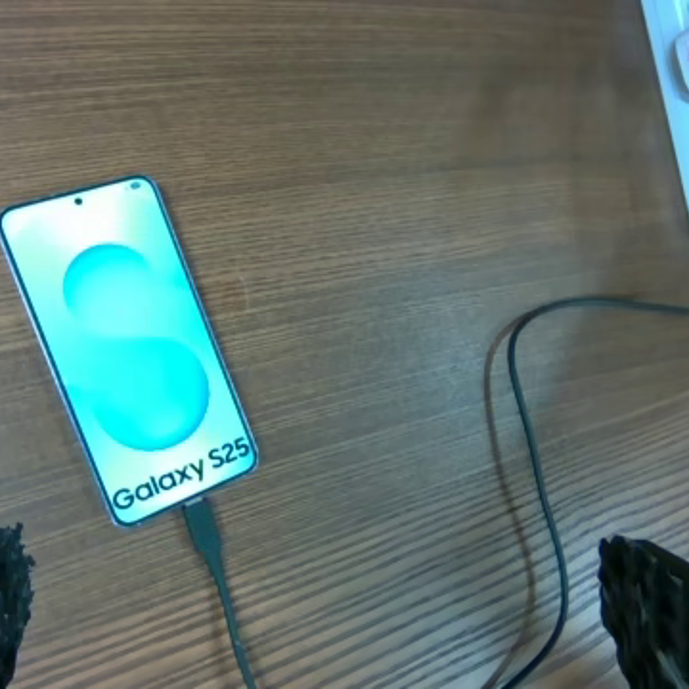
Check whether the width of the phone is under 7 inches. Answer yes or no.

yes

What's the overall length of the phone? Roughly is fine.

6 inches

